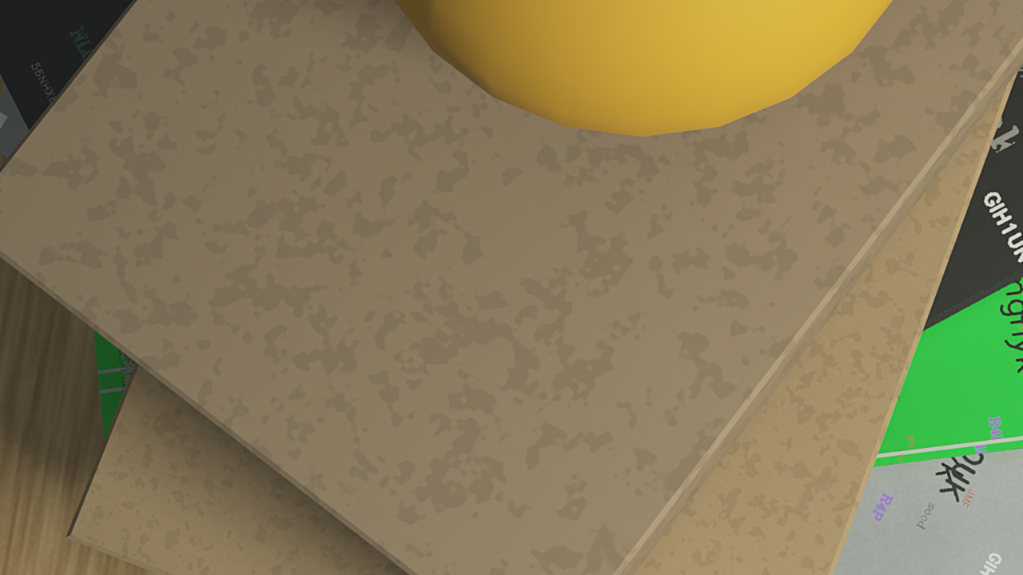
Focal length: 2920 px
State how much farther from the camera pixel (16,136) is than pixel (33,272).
about 5 in
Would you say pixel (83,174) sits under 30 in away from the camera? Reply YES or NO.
YES
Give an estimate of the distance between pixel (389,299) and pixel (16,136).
about 6 in
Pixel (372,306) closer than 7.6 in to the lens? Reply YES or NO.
NO
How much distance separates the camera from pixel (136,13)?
about 18 in
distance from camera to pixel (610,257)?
about 17 in
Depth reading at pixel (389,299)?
about 17 in
